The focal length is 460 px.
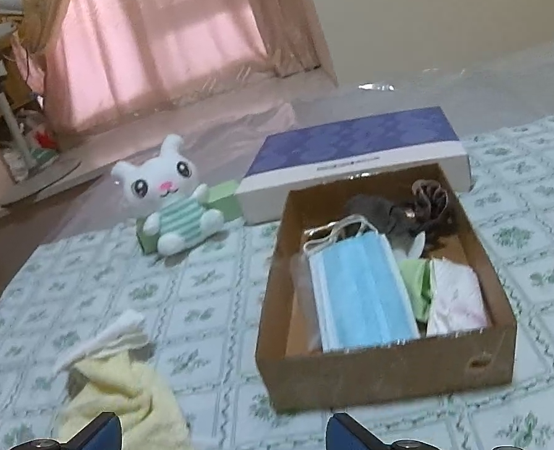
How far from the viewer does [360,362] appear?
0.346 m

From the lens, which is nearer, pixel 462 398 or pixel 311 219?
pixel 462 398

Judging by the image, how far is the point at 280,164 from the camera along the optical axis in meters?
0.771

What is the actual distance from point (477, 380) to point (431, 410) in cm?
4.6

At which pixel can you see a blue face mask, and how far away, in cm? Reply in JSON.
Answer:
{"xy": [365, 292], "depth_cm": 44.0}

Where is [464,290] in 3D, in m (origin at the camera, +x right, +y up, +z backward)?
(0.182, -0.056, -0.422)

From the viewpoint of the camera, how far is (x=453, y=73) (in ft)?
4.208

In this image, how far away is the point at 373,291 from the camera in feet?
1.426

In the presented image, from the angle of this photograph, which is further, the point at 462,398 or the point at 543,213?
the point at 543,213

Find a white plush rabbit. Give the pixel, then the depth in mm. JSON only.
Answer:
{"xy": [173, 205], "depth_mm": 703}

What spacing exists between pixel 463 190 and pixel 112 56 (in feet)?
6.548

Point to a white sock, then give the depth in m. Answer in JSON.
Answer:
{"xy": [108, 338], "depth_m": 0.469}

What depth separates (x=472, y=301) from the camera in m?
0.411

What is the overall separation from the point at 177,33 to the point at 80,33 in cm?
50.1

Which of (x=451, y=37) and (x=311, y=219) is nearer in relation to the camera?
(x=311, y=219)

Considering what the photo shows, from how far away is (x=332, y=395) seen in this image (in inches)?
14.42

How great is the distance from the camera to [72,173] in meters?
1.670

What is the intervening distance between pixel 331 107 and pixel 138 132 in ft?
3.424

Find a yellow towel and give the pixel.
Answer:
(127, 409)

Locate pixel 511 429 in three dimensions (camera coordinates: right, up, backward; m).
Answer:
(0.185, -0.145, -0.297)

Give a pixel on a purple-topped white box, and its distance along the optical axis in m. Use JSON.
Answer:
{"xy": [355, 156], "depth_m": 0.716}

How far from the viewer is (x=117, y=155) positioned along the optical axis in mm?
1664

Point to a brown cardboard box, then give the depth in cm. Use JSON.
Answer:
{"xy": [386, 372], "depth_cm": 34.7}
